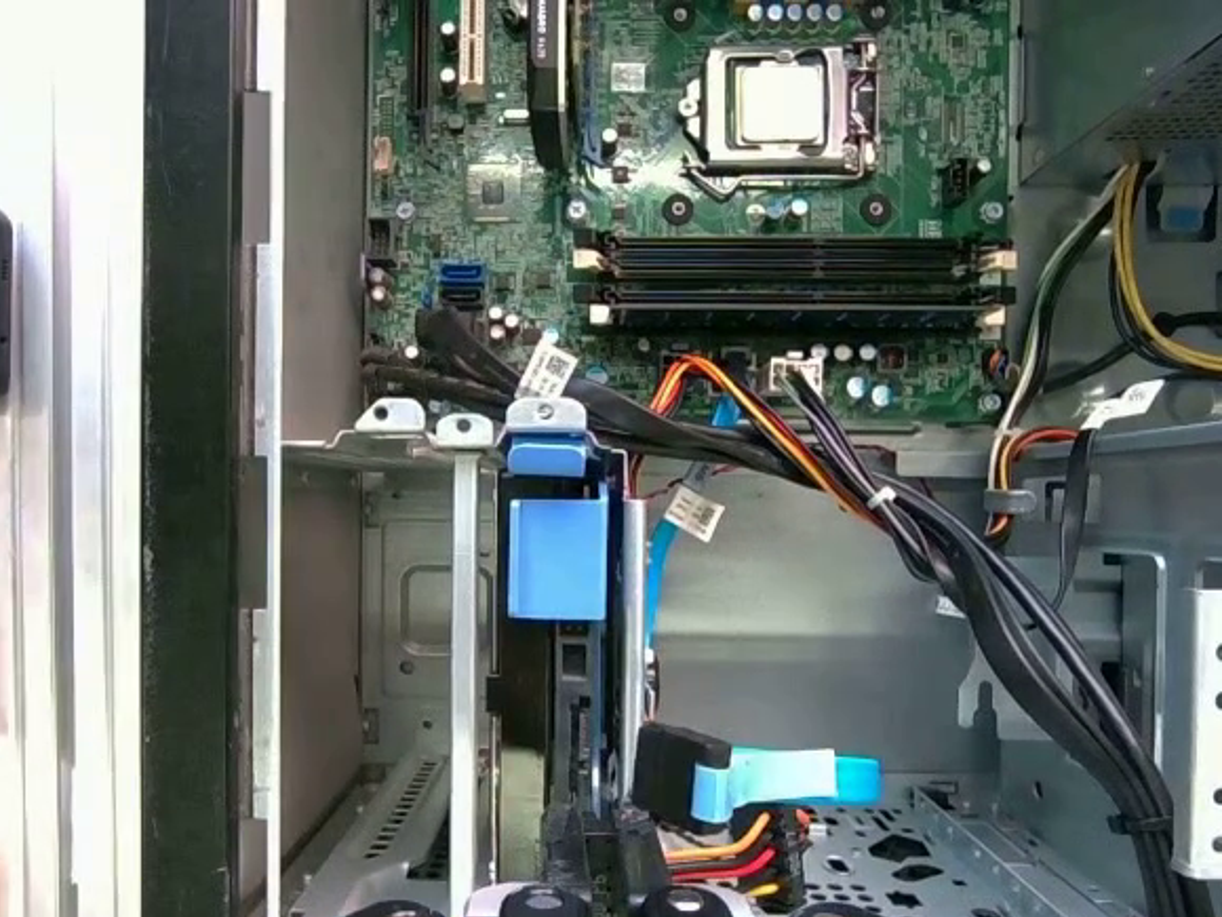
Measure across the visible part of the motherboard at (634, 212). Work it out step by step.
Actual size ≈ 24.2 cm
Opposite edges: (369, 212), (1008, 212)
Size in pixels = 1008 − 369 = 639 px
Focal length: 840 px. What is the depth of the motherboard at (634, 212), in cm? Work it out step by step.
Distance = focal length × actual size ÷ size in pixels = 840 × 24.2 ÷ 639 = 31.8 cm
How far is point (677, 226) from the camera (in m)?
0.317
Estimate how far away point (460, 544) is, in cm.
18.5
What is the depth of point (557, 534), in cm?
18.0
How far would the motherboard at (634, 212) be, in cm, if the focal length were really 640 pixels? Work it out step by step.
Distance = focal length × actual size ÷ size in pixels = 640 × 24.2 ÷ 639 = 24.2 cm
